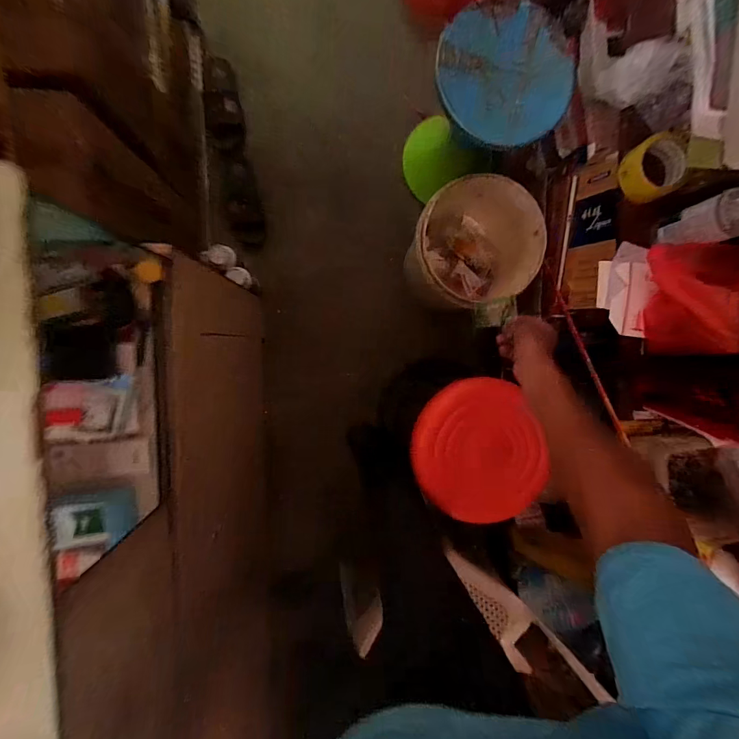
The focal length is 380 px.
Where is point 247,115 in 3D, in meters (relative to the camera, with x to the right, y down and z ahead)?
(-0.362, -0.753, 1.113)

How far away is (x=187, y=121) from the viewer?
42.22 inches

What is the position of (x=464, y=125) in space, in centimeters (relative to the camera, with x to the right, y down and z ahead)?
(20.3, -52.1, 80.1)

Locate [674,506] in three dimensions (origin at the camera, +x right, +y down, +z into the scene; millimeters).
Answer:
(568, 255, 701)

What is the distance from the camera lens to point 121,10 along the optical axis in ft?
2.811

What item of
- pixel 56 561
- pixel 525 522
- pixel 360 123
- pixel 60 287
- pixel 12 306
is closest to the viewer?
pixel 12 306

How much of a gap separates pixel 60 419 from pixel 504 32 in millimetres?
1048

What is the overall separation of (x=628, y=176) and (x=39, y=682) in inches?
38.09

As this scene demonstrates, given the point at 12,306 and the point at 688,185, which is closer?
the point at 12,306

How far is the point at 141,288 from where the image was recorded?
1.633 ft

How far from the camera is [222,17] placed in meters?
1.019

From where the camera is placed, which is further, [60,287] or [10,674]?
[60,287]

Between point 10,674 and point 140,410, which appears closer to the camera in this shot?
point 10,674

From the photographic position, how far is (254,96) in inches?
43.12

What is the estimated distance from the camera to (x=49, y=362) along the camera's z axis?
0.441m

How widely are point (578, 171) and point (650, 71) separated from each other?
20.3cm

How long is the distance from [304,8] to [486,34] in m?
0.581

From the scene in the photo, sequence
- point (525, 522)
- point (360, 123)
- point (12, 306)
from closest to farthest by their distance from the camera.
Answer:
point (12, 306) → point (525, 522) → point (360, 123)

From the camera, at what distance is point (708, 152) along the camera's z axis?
1.706 feet

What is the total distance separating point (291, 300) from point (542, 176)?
833 millimetres

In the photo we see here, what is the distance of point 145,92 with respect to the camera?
0.961m

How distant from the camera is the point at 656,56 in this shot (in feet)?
1.988

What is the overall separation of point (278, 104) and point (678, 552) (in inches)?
53.01
